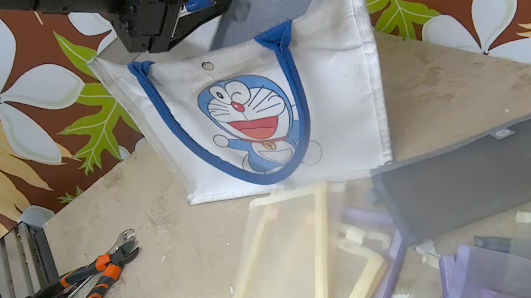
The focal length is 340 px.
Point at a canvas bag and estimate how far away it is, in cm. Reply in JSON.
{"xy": [308, 65], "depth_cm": 35.1}
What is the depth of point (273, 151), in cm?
46.8
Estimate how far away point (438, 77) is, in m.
0.55
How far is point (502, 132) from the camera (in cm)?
43.7
